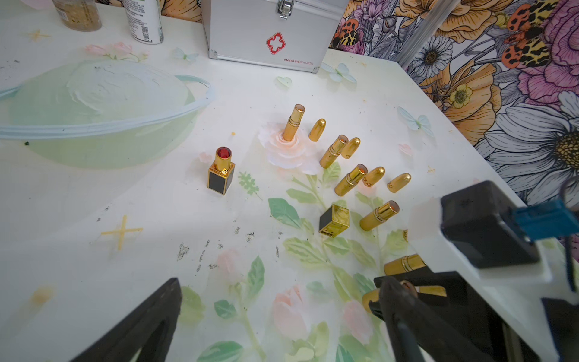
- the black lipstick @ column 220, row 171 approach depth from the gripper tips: 14.3 centimetres.
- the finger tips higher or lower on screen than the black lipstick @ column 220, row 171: Lower.
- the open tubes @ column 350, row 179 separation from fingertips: 22.1 centimetres.
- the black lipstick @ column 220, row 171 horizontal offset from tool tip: 7.0 centimetres left.
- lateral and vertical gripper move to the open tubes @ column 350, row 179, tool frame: 9.6 centimetres right, 4.9 centimetres down.
